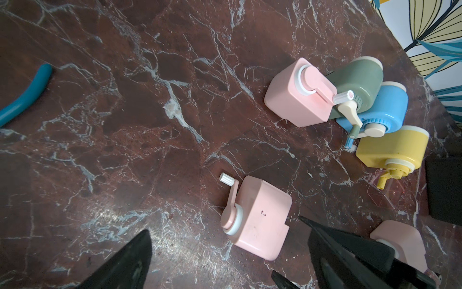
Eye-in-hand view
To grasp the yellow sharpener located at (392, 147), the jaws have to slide right.
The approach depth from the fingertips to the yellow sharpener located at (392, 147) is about 18 centimetres.
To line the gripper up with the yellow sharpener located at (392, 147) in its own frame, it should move 28 centimetres to the right and 4 centimetres down.
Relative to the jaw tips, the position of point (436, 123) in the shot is higher.
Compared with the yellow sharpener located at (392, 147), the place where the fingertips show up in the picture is lower.
